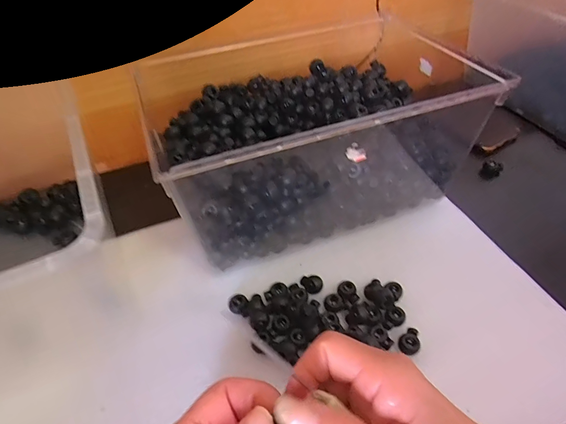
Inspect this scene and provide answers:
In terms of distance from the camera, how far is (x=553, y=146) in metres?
0.589

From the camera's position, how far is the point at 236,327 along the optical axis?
0.350 meters

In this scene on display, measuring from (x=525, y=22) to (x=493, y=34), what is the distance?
0.066 meters

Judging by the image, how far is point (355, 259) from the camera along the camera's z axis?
19.11 inches

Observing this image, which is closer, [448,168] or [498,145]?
[448,168]

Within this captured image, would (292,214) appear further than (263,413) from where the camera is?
Yes

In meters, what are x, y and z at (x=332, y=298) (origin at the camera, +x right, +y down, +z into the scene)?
(0.049, 0.086, 0.347)

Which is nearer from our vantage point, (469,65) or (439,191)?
(469,65)

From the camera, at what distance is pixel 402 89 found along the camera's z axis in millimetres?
465

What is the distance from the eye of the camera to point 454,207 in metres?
0.450

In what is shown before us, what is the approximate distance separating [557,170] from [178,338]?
22.89 inches

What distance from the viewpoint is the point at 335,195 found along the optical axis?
14.18 inches

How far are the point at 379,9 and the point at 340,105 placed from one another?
0.235m

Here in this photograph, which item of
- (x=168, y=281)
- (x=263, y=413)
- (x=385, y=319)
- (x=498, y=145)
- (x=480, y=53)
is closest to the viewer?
(x=263, y=413)

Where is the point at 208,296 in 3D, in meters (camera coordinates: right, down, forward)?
(-0.081, 0.091, 0.381)

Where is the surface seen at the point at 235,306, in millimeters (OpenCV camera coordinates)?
(-47, 93, 346)

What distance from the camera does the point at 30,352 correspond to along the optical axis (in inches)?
12.75

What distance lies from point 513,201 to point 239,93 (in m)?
0.429

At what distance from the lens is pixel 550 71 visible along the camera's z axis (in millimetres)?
592

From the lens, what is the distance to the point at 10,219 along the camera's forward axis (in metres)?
0.459

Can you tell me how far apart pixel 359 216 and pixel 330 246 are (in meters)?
0.106

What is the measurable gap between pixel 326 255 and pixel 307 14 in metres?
0.370

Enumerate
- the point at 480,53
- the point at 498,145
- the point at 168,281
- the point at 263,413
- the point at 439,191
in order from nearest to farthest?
1. the point at 263,413
2. the point at 168,281
3. the point at 439,191
4. the point at 498,145
5. the point at 480,53
